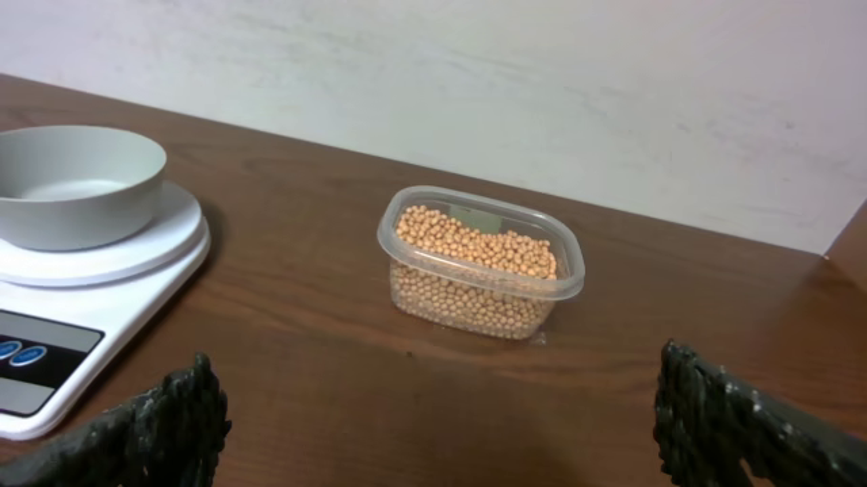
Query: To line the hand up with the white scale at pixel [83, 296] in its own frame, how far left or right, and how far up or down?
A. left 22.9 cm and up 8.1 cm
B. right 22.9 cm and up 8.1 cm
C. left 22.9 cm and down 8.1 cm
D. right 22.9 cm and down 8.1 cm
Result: C.
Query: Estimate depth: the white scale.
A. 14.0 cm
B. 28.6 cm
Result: B.
